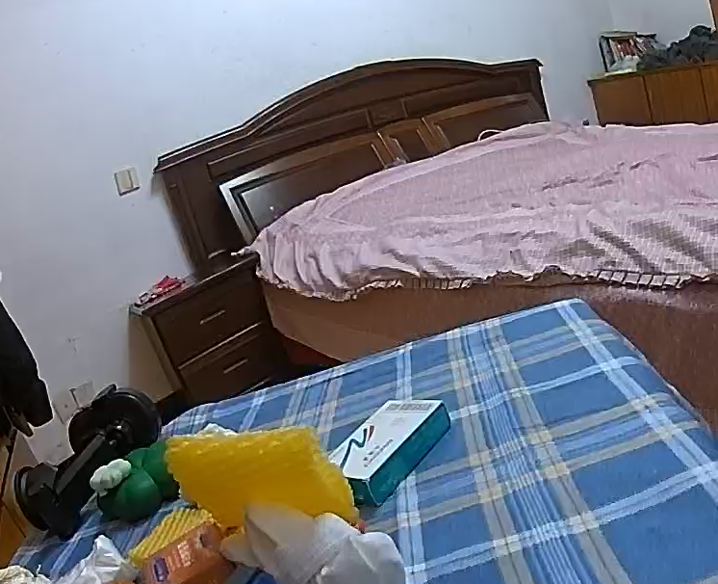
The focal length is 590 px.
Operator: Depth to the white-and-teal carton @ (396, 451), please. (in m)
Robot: The camera is 0.346 meters from the white-and-teal carton @ (396, 451).
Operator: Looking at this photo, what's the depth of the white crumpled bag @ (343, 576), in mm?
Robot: Somewhere near 228 millimeters.
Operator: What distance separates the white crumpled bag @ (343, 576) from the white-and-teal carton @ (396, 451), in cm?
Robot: About 12.4 centimeters.
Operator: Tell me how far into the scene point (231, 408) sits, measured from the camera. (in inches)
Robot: Approximately 22.8 inches.
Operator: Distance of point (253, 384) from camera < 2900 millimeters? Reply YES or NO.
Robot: YES.
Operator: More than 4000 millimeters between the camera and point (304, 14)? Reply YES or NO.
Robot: NO.
